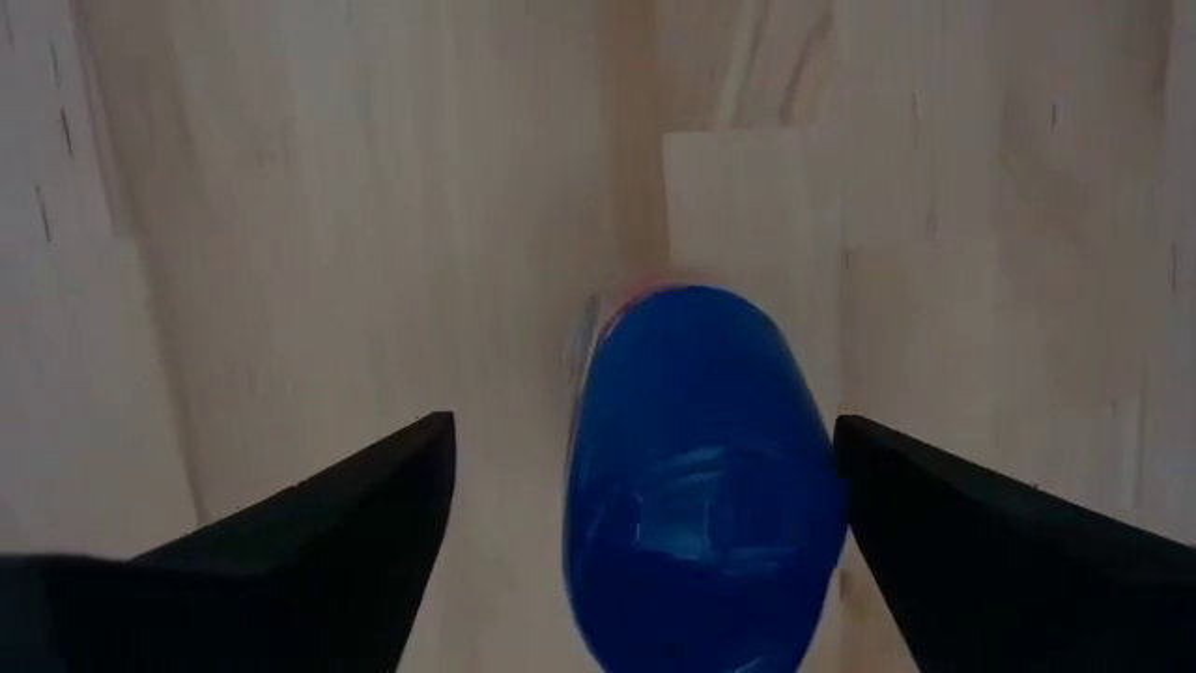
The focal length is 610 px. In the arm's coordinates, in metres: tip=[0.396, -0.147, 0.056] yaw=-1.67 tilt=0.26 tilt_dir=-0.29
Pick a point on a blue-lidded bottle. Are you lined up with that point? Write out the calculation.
Blue-lidded bottle: at (701, 475)
Where the gripper would land: (657, 446)
Offset right in the image ≈ 0.003 m
Offset up in the image ≈ 0.004 m
Image right, in the arm's axes = (cos(yaw), sin(yaw)) = (cos(-1.67), sin(-1.67)) = (-0.099, -0.995)
Image up, in the arm's axes = (-sin(yaw), cos(yaw)) = (0.995, -0.099)
Move = offset right * image right + offset up * image up = 0.003 * (-0.099, -0.995) + 0.004 * (0.995, -0.099) = (0.004, -0.003) m
New position = tip + move = (0.396, -0.147) + (0.004, -0.003) = (0.400, -0.150) m
Distance to move = sqrt(0.004^2 + (-0.003)^2) = 0.005 m
Lined up (within 0.02 m)? 0.005 < 0.02, so yes
